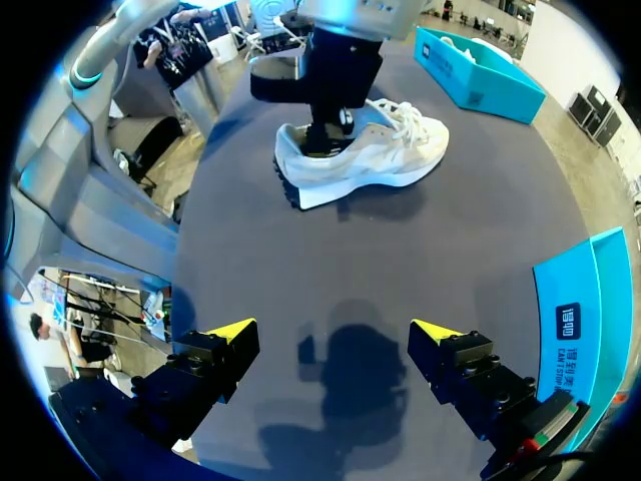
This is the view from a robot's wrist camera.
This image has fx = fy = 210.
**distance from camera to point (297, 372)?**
0.242 meters.

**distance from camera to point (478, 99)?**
0.334 meters.

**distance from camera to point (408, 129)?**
0.245 meters.

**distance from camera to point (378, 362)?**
0.238 meters.

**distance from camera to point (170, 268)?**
0.601 meters.

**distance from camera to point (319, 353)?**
0.249 meters.

